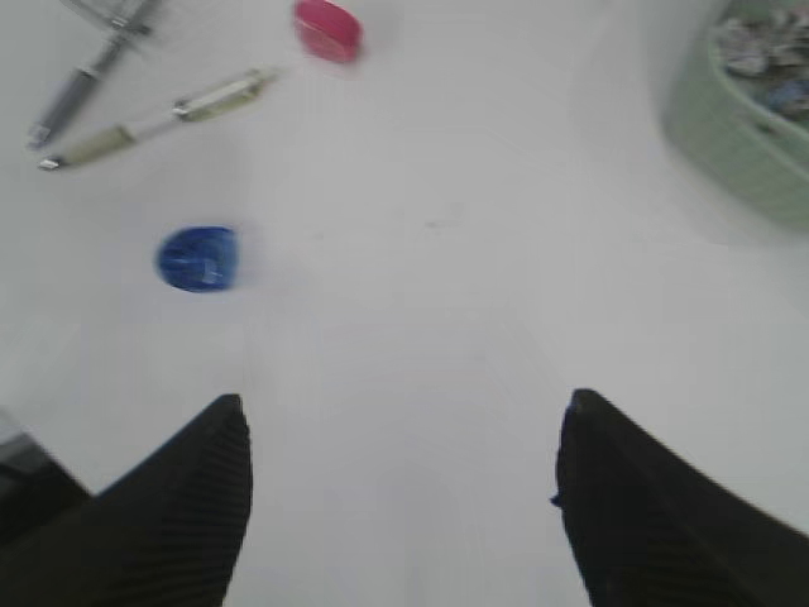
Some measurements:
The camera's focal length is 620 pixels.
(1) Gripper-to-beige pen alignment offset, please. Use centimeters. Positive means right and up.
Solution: [-11.3, 1.3]
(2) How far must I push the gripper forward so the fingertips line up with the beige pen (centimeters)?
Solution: 28.8
